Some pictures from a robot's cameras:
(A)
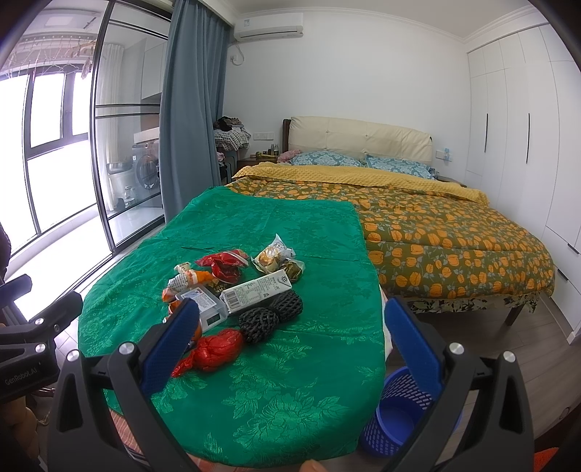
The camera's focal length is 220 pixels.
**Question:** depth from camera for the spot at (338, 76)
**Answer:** ~2.02 metres

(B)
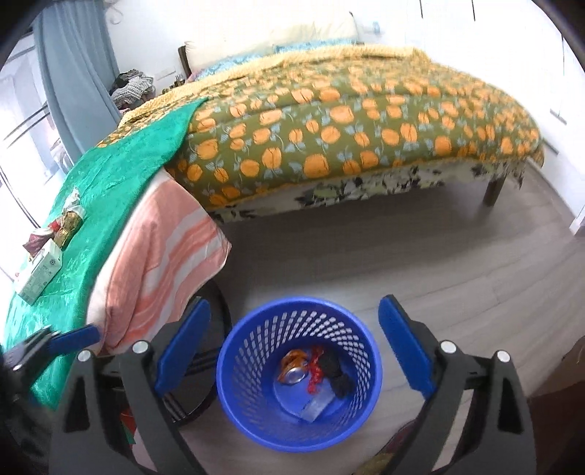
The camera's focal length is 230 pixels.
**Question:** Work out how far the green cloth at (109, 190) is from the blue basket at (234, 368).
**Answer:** ~0.41 metres

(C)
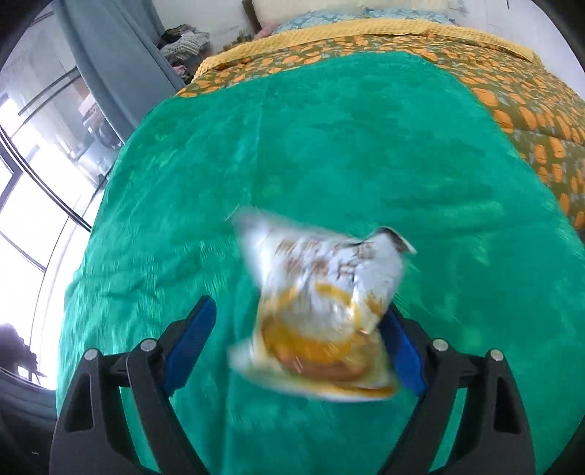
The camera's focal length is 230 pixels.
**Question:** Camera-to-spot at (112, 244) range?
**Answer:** ~0.23 metres

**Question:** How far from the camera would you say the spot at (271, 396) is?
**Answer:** ~0.10 metres

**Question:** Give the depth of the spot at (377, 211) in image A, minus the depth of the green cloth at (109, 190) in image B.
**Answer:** 0.57 metres

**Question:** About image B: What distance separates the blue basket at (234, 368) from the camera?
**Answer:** ~0.33 metres

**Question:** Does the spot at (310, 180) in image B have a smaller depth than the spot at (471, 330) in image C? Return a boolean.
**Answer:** false

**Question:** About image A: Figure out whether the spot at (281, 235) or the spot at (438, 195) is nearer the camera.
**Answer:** the spot at (281, 235)

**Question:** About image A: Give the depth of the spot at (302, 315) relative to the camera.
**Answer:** ~0.37 metres

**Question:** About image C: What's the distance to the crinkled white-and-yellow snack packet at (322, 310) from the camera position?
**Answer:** ~0.09 metres

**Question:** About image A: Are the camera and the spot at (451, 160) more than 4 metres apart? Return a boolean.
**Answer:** false

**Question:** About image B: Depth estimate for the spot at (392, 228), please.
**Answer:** ~0.72 metres

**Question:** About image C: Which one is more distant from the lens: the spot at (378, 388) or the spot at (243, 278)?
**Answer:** the spot at (243, 278)

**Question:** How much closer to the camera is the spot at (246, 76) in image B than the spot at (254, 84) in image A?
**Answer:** 1.45 metres

